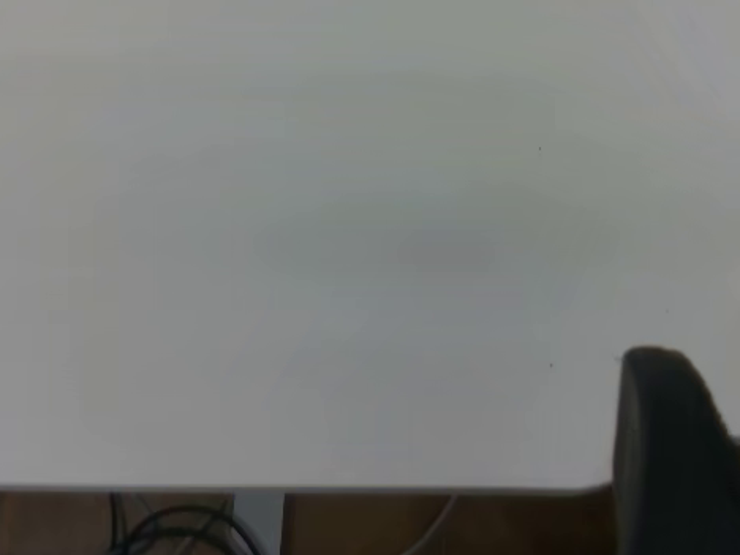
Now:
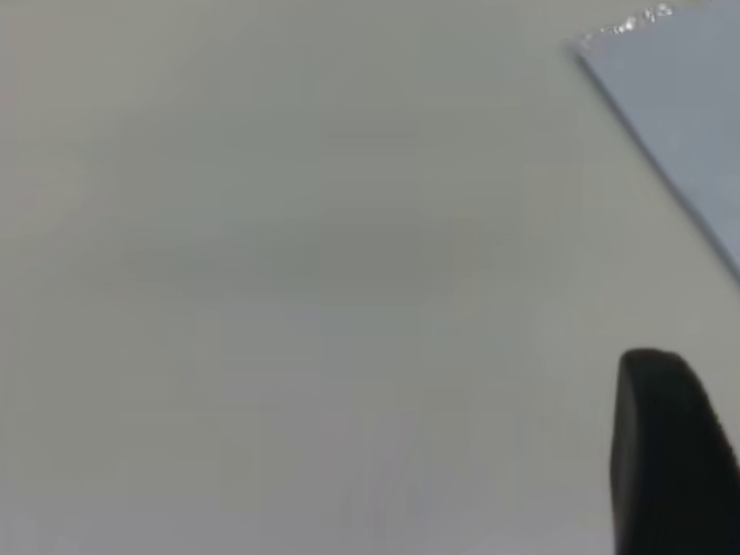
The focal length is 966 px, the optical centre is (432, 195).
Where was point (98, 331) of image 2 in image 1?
[181, 59]
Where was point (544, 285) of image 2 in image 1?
[627, 52]
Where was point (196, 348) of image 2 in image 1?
[275, 83]
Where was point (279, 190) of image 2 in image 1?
out of view
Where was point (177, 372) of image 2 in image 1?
[256, 102]
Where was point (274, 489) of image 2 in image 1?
[343, 213]
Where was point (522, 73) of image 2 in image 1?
out of view
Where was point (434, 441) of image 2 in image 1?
[502, 185]
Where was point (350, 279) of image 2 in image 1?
[429, 32]
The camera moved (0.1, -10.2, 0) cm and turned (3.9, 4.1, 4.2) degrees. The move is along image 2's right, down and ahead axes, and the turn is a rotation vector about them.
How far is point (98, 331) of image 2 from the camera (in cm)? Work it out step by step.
In image 1: (181, 59)
Lens distortion: small
With the camera's turn undone = (181, 59) rotated by (-3.9, -4.1, -4.2) degrees = (101, 145)
Parallax in y = 145 - 331 = -186 px
Pixels from centre = 145 - 195 = -50 px
Depth = (focal length * move down - pixels from centre * move ahead) / parallax = (966 * (-10.2) - (-50) * 0) / (-186) = (-9853.2 - 0) / (-186) = -9853.2 / (-186) = 53.0 cm
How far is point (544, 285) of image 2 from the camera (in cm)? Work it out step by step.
In image 1: (627, 52)
Lens distortion: small
With the camera's turn undone = (627, 52) rotated by (-3.9, -4.1, -4.2) degrees = (546, 109)
Parallax in y = 109 - 285 = -176 px
Pixels from centre = 109 - 195 = -86 px
Depth = (focal length * move down - pixels from centre * move ahead) / parallax = (966 * (-10.2) - (-86) * 0) / (-176) = (-9853.2 - 0) / (-176) = -9853.2 / (-176) = 56.0 cm
